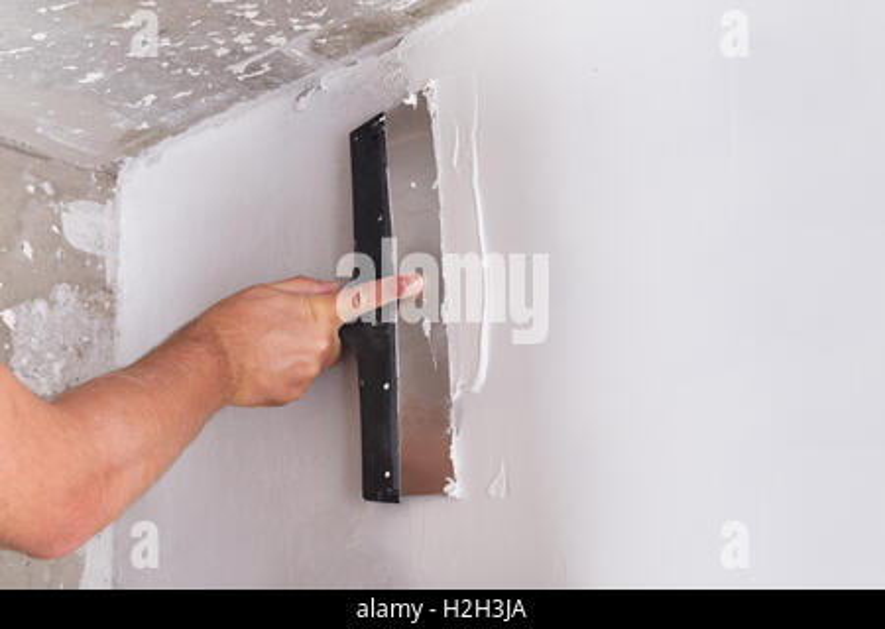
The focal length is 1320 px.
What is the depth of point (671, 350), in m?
0.990
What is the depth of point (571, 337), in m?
1.045
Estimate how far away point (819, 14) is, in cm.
95.4
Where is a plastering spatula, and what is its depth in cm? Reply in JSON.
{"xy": [394, 339], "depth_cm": 115.3}
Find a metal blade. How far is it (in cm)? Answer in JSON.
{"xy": [417, 335], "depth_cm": 113.8}
